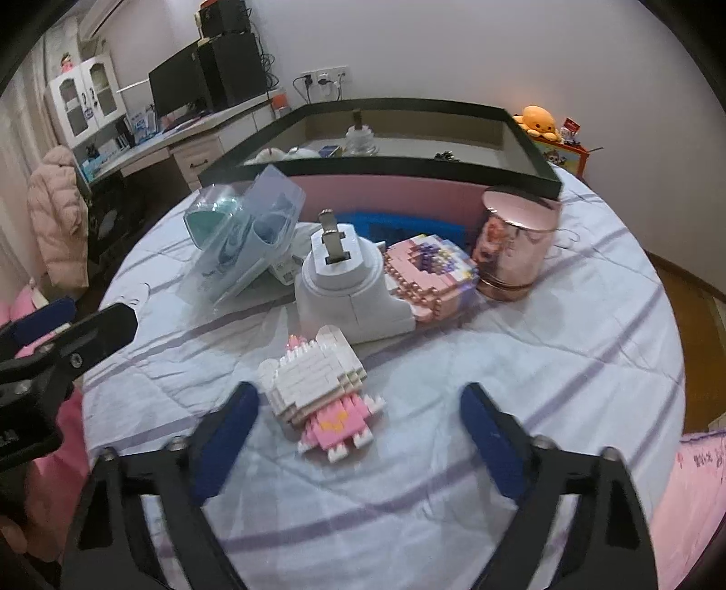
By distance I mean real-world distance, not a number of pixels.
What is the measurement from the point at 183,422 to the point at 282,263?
106mm

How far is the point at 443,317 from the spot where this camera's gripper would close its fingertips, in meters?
0.06

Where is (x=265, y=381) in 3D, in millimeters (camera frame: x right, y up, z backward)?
(-40, -30, -115)

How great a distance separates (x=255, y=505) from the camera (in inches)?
3.75

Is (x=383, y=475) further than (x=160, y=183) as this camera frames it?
No

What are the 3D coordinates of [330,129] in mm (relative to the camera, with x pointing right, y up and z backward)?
(-39, 262, -341)

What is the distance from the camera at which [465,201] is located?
15.6 centimetres

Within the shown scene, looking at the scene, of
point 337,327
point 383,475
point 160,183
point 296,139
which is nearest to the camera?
point 383,475

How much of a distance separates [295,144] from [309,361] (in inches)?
13.00

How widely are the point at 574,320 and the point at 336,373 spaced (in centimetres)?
14.1

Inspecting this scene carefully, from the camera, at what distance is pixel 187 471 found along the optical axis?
0.187 ft

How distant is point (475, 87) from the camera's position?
83.4cm

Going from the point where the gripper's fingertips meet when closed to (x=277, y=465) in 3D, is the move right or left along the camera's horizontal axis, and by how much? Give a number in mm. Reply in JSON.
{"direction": "left", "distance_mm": 37}

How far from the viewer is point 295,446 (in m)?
0.11

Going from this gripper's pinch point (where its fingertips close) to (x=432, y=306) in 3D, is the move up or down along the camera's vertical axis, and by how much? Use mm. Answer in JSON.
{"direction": "up", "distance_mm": 39}

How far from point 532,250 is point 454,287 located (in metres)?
0.05

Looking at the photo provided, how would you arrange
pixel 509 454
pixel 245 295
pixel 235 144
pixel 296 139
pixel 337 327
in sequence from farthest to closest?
pixel 235 144, pixel 296 139, pixel 245 295, pixel 337 327, pixel 509 454

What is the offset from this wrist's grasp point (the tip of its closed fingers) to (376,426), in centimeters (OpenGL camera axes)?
(0.7, -1.4, 1.4)

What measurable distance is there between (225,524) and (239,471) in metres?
0.03

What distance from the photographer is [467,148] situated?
283mm

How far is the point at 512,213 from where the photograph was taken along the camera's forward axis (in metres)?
0.12

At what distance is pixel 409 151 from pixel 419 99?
93mm

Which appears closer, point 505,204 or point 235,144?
point 505,204

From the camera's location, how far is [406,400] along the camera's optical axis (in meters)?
0.12

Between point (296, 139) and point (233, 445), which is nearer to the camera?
point (233, 445)

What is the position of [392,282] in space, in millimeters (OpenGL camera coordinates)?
(18, 15, -141)

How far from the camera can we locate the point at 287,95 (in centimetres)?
107.4
